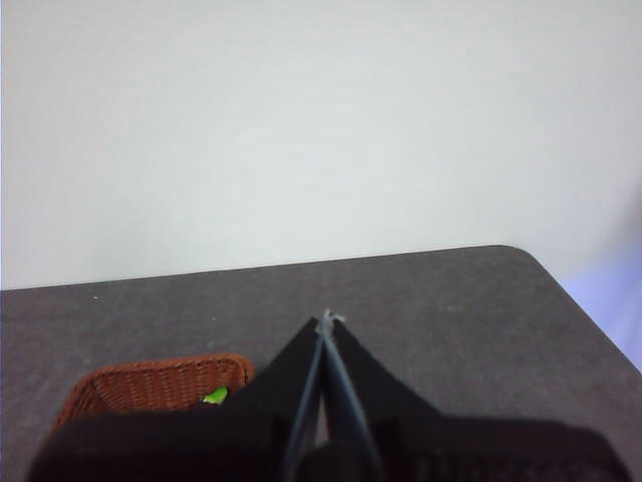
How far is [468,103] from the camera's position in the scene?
701 millimetres

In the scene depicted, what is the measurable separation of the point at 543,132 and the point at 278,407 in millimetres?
768

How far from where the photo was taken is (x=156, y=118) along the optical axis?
67.1 cm

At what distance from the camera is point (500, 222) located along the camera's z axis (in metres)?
0.807

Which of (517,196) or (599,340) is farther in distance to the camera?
(517,196)

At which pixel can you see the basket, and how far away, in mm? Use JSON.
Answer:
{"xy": [151, 387], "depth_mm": 521}

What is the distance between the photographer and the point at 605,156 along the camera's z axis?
2.502 feet

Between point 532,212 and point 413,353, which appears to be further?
point 532,212

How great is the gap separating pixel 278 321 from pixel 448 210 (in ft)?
1.153

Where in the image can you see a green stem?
(214, 397)

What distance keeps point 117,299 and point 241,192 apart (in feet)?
0.872

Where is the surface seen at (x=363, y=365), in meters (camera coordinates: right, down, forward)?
(0.008, 0.027, 0.099)

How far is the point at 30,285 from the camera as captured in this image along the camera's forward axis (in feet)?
2.565

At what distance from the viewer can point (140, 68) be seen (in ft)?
2.093

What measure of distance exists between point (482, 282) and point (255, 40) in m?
0.508

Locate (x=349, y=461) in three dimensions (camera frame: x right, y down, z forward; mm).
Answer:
(4, 39, 80)

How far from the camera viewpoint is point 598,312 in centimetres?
93.7

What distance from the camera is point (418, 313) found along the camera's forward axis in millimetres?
677
